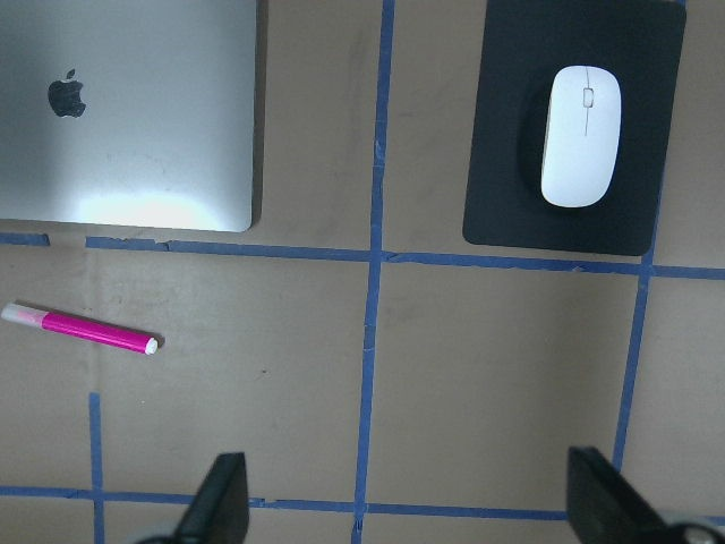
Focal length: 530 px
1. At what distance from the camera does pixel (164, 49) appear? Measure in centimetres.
It's 42.3 cm away.
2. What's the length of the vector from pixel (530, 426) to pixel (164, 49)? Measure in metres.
approx 0.454 m
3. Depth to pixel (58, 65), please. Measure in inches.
I'd estimate 16.7 in.
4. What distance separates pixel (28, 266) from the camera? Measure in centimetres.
Around 45.9 cm.
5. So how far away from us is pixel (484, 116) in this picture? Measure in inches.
I'd say 17.3 in.
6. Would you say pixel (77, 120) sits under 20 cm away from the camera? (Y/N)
N
